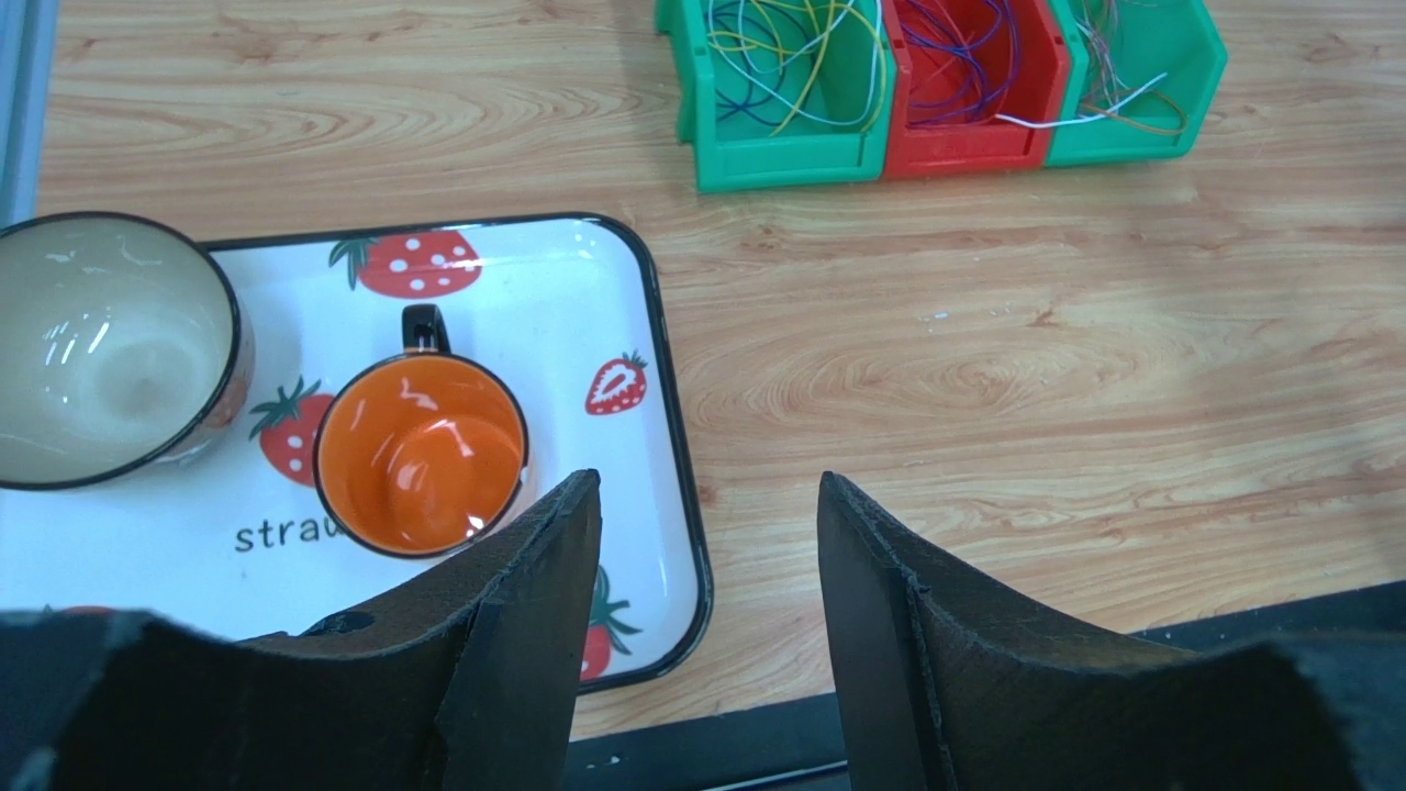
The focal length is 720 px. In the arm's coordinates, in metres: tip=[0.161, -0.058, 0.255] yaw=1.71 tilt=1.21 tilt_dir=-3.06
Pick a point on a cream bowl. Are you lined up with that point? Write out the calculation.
Cream bowl: at (108, 349)
Where the gripper would land if it went straight down: (639, 585)
Error right in the image ≈ -0.272 m
Error up in the image ≈ 0.105 m
Image right, in the arm's axes = (cos(yaw), sin(yaw)) = (cos(1.71), sin(1.71)) = (-0.139, 0.990)
Image up, in the arm's axes = (-sin(yaw), cos(yaw)) = (-0.990, -0.139)
Move = error right × image right + error up × image up = -0.272 × (-0.139, 0.990) + 0.105 × (-0.990, -0.139) = (-0.066, -0.284) m
New position = tip + move = (0.161, -0.058) + (-0.066, -0.284) = (0.095, -0.342) m
Distance to move = √((-0.066)² + (-0.284)²) = 0.292 m
Lined up (within 0.02 m)? 0.292 ≥ 0.02, so no
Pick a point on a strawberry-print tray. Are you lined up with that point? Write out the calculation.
Strawberry-print tray: at (660, 412)
Where the gripper would land if it went straight down: (639, 585)
Error right in the image ≈ 0.007 m
Error up in the image ≈ 0.096 m
Image right, in the arm's axes = (cos(yaw), sin(yaw)) = (cos(1.71), sin(1.71)) = (-0.139, 0.990)
Image up, in the arm's axes = (-sin(yaw), cos(yaw)) = (-0.990, -0.139)
Move = error right × image right + error up × image up = 0.007 × (-0.139, 0.990) + 0.096 × (-0.990, -0.139) = (-0.096, -0.006) m
New position = tip + move = (0.161, -0.058) + (-0.096, -0.006) = (0.065, -0.064) m
Distance to move = √((-0.096)² + (-0.006)²) = 0.096 m
Lined up (within 0.02 m)? 0.096 ≥ 0.02, so no
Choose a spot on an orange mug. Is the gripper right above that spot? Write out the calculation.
Orange mug: at (421, 455)
Where the gripper would land if it went straight down: (639, 585)
Error right in the image ≈ -0.118 m
Error up in the image ≈ 0.062 m
Image right, in the arm's axes = (cos(yaw), sin(yaw)) = (cos(1.71), sin(1.71)) = (-0.139, 0.990)
Image up, in the arm's axes = (-sin(yaw), cos(yaw)) = (-0.990, -0.139)
Move = error right × image right + error up × image up = -0.118 × (-0.139, 0.990) + 0.062 × (-0.990, -0.139) = (-0.045, -0.125) m
New position = tip + move = (0.161, -0.058) + (-0.045, -0.125) = (0.116, -0.183) m
Distance to move = √((-0.045)² + (-0.125)²) = 0.133 m
Lined up (within 0.02 m)? 0.133 ≥ 0.02, so no
